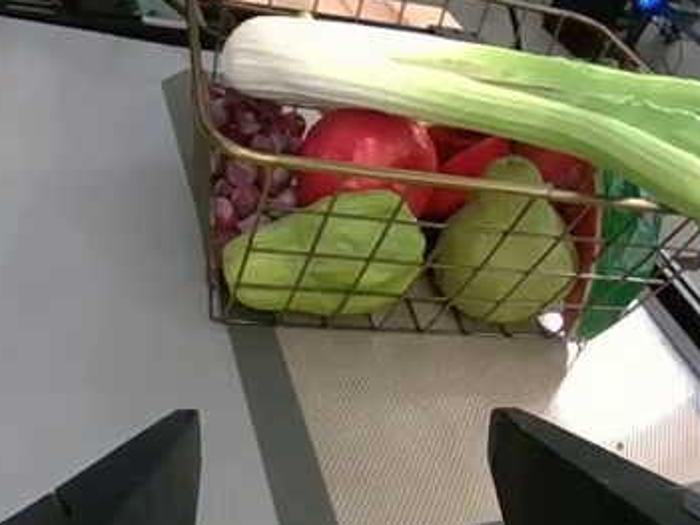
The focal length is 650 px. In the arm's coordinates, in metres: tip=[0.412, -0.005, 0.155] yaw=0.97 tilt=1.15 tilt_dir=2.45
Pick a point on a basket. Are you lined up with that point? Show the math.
Basket: pixel (627, 268)
Going straight down, the gripper lands: below the picture
Gap right in the picture ~ 0.190 m
Gap up in the picture ~ 0.210 m
Picture right, in the arm's axes = (cos(yaw), sin(yaw)) = (cos(0.97), sin(0.97)) = (0.565, 0.825)
Picture up, in the arm's axes = (-sin(yaw), cos(yaw)) = (-0.825, 0.565)
Move = gap right * picture right + gap up * picture up = 0.190 * (0.565, 0.825) + 0.210 * (-0.825, 0.565) = (-0.066, 0.275) m
Goal = tip + move = (0.412, -0.005) + (-0.066, 0.275) = (0.346, 0.270) m
Length of the move = sqrt((-0.066)**2 + 0.275**2) = 0.283 m
Lined up (within 0.02 m)? 0.283 >= 0.02, so no
